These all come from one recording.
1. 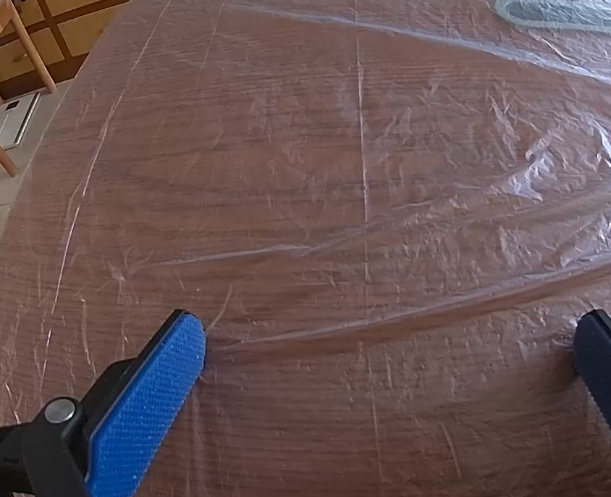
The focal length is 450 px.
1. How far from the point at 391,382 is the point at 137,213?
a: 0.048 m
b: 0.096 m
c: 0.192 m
b: 0.096 m
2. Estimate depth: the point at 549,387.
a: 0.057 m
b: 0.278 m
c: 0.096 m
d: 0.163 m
c: 0.096 m
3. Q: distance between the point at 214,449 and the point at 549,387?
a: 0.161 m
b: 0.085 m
b: 0.085 m
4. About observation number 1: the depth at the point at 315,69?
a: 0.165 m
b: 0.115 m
a: 0.165 m
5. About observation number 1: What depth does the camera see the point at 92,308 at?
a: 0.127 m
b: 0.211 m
a: 0.127 m
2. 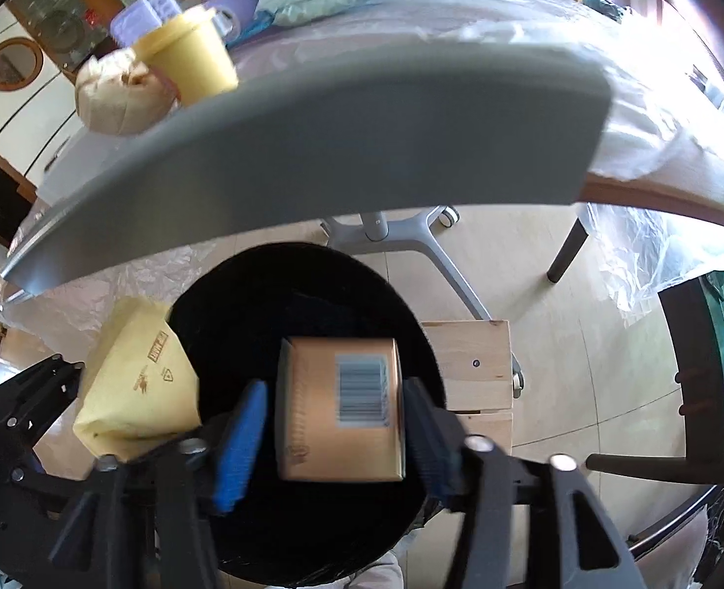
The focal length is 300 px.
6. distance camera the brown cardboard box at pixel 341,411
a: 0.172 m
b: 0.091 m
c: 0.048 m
b: 0.091 m
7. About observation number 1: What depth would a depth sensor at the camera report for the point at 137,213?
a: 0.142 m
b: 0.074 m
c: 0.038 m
a: 0.142 m
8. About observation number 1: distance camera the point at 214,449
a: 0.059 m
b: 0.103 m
b: 0.103 m
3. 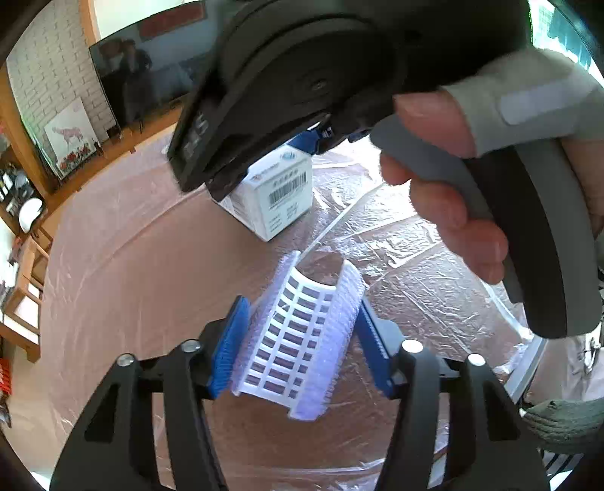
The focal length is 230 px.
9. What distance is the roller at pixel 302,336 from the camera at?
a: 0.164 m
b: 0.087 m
b: 0.087 m
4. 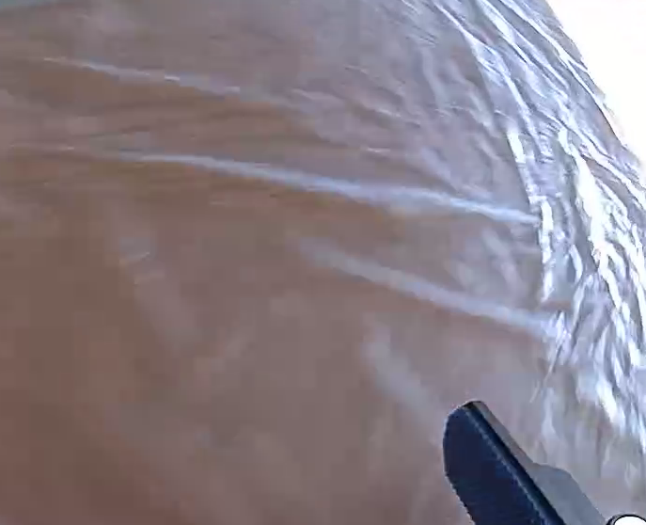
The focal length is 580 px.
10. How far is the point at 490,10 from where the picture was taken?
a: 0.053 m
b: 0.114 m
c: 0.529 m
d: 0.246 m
d: 0.246 m
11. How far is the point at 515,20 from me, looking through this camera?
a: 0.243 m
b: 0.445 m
a: 0.243 m
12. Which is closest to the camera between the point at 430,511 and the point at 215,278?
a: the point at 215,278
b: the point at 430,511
b: the point at 430,511
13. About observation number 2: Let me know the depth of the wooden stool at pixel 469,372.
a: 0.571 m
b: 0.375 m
b: 0.375 m
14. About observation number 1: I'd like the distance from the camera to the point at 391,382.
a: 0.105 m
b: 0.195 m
a: 0.105 m
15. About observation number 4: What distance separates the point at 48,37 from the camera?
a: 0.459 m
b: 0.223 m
b: 0.223 m
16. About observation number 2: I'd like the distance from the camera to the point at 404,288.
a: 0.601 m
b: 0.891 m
b: 0.891 m
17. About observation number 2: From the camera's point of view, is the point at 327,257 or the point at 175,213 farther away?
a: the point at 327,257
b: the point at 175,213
a: the point at 327,257
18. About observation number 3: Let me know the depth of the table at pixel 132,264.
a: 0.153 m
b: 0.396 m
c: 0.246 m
a: 0.153 m
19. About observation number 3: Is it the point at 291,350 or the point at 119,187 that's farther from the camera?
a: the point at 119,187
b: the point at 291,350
a: the point at 119,187
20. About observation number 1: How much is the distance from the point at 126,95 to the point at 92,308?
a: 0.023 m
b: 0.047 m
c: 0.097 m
c: 0.097 m
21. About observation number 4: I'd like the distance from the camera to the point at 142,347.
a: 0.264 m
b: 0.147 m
b: 0.147 m
